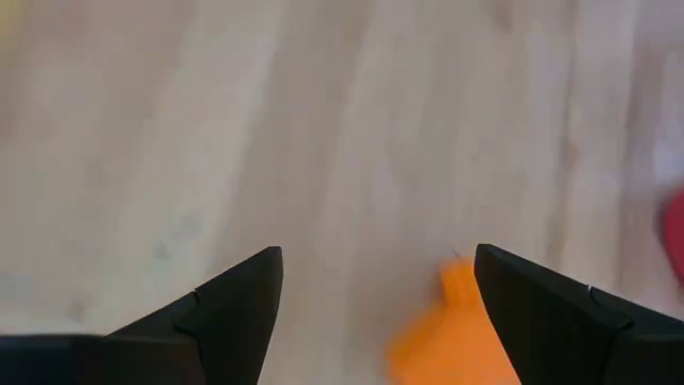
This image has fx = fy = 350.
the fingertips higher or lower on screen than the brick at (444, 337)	higher
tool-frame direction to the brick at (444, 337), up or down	down
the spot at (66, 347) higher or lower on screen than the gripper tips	lower
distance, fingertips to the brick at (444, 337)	10.2 centimeters
